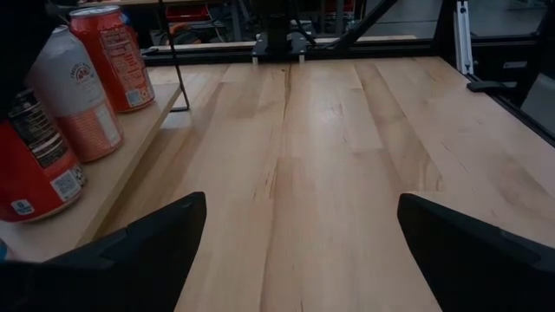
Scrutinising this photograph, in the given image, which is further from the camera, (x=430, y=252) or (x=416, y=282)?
(x=416, y=282)

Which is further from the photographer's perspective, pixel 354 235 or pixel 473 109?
pixel 473 109

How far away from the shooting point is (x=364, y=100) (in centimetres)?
47.2

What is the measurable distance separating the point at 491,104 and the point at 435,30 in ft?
0.86

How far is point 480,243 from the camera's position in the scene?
0.07 m

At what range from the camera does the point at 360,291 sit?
213mm

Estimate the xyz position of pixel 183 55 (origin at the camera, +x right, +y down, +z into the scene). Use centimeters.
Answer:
(-23.4, -25.0, 68.0)

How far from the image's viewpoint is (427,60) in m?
0.62

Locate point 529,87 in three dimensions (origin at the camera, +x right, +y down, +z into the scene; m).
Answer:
(0.589, -0.166, 0.655)

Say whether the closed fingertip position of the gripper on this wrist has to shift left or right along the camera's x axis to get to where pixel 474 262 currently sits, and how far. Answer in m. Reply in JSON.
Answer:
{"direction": "right", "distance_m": 0.040}

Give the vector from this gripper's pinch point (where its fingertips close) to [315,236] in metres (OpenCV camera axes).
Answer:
(0.023, 0.052, 0.146)

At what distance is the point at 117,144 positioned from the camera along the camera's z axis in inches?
11.81

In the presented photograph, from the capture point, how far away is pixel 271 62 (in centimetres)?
65.0

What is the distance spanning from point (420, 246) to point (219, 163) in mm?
288

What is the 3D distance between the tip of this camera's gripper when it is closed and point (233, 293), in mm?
144

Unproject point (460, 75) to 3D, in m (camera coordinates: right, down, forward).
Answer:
(0.348, -0.159, 0.537)

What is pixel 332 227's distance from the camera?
0.26 metres

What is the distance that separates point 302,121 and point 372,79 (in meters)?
0.21

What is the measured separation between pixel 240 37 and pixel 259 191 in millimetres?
2937

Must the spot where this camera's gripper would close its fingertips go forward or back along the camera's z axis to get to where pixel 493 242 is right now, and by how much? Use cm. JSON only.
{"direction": "back", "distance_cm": 4.2}

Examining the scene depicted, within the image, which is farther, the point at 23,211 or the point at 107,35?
the point at 107,35

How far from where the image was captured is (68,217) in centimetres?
22.7

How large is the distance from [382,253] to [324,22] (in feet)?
10.24

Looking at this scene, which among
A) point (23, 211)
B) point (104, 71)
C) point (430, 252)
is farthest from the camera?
point (104, 71)

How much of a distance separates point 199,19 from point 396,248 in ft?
10.90

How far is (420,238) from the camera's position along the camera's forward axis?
9.3cm

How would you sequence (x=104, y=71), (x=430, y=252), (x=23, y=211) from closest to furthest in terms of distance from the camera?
1. (x=430, y=252)
2. (x=23, y=211)
3. (x=104, y=71)
